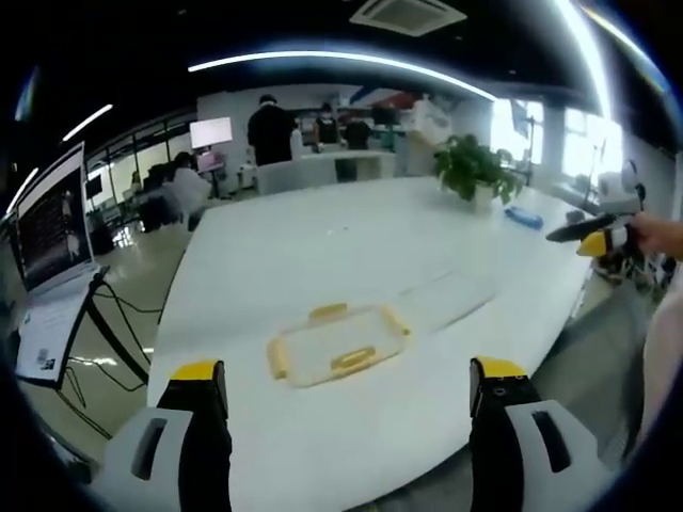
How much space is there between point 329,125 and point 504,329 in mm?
4285

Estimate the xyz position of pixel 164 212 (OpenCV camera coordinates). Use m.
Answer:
(-2.684, -0.632, 2.472)

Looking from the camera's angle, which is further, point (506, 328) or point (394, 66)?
point (394, 66)

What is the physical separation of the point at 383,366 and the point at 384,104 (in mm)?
5360

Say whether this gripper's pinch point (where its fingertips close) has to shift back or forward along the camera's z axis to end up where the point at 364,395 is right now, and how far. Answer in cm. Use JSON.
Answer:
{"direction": "forward", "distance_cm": 11.8}

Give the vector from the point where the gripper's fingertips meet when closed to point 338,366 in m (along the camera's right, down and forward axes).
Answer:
(-0.009, 0.089, 0.138)

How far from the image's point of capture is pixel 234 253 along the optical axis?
1.896ft

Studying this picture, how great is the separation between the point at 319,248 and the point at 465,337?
0.41 metres

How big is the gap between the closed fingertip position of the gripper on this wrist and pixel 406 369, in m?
0.20

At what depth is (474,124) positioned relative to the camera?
408.7 cm

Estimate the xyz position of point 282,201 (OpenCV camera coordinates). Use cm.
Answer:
(-30.6, -25.5, 100.2)

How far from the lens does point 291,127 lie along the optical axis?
202.7 centimetres

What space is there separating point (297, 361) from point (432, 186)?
119.3 centimetres

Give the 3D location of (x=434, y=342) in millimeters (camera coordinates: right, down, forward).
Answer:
(130, 130, 305)

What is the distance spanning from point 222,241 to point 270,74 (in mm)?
4359

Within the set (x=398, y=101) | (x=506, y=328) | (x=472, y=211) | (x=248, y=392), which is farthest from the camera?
(x=398, y=101)

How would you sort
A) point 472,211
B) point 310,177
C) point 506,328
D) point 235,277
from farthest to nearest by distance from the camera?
1. point 310,177
2. point 472,211
3. point 235,277
4. point 506,328

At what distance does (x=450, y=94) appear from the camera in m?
3.94

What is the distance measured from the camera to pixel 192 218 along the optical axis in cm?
182.5

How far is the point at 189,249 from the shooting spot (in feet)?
2.06

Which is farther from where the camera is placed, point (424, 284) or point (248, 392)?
point (424, 284)

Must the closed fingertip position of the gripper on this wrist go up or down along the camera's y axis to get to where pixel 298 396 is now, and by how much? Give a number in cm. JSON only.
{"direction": "down", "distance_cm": 12.6}

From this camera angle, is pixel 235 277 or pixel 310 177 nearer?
pixel 235 277

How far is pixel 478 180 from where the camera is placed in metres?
0.73

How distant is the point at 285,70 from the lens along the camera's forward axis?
312.5 cm

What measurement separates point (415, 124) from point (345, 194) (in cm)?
93.0

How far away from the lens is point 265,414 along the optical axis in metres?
0.21
